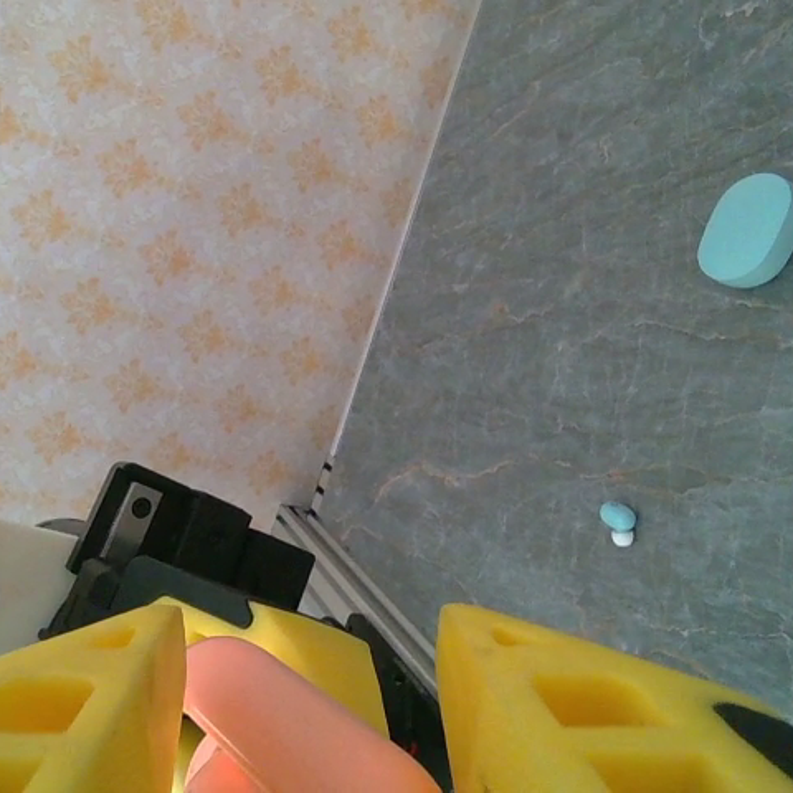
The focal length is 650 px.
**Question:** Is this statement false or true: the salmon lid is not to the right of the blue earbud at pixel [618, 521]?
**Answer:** True.

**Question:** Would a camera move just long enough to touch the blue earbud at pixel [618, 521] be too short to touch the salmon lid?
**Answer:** No.

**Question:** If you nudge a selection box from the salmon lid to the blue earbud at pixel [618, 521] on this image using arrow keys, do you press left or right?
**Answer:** Right.

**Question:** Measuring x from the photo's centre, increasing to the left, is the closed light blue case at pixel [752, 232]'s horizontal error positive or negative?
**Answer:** Negative.

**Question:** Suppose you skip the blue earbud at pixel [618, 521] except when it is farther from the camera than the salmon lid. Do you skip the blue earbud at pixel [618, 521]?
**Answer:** No.

